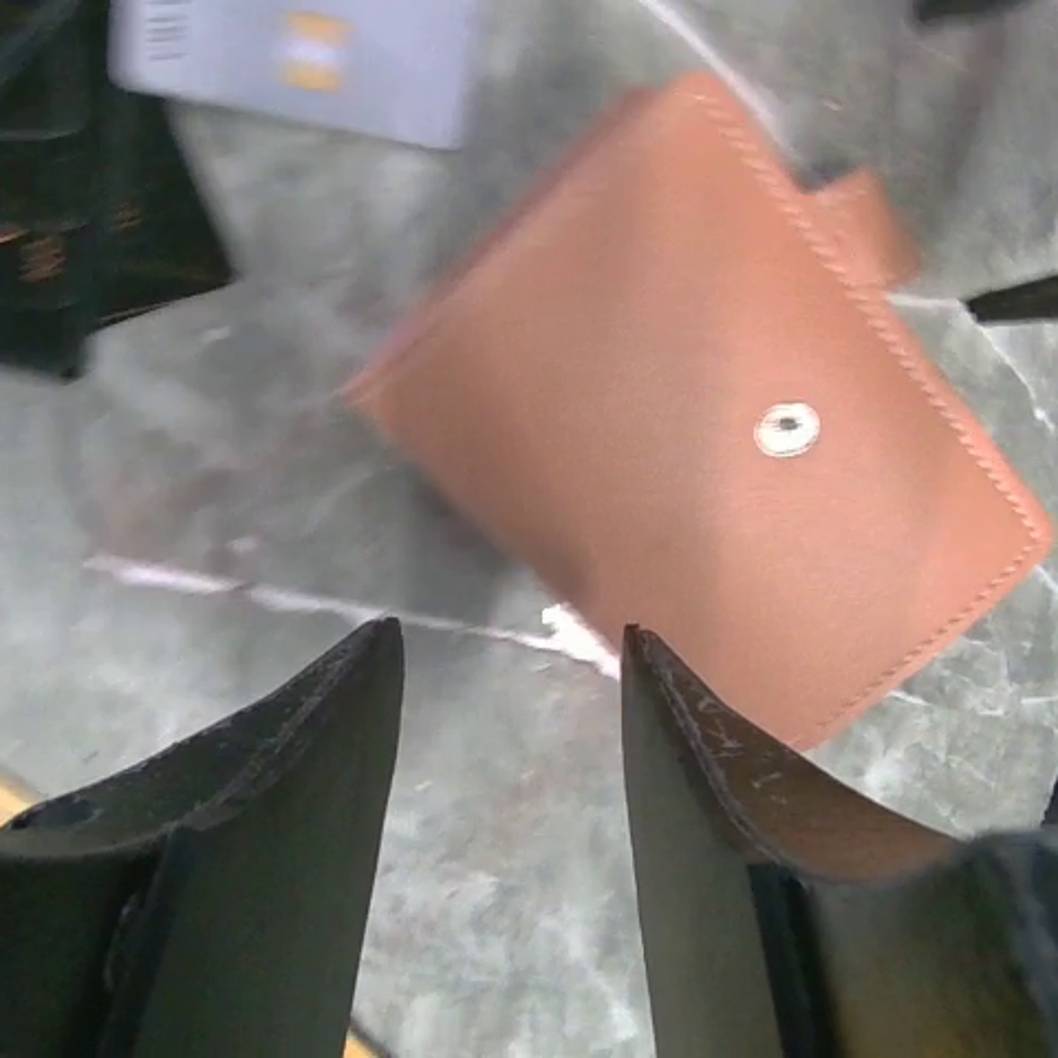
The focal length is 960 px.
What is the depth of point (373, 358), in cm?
16.6
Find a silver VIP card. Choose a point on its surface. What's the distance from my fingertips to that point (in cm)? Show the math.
Where the fingertips would meet: at (509, 646), depth ≈ 14.9 cm
Silver VIP card: at (340, 65), depth ≈ 15.4 cm
Forward = object depth - fingertip depth = 15.4 - 14.9 = 0.5 cm
Right of the fingertips ≈ -2.8 cm
Down from the fingertips ≈ -9.4 cm
Straight-line distance = sqrt(forward^2 + right^2 + down^2) = sqrt(0.5^2 + (-2.8)^2 + (-9.4)^2) = 9.8 cm
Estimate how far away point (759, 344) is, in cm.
14.8
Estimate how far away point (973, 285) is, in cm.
19.2
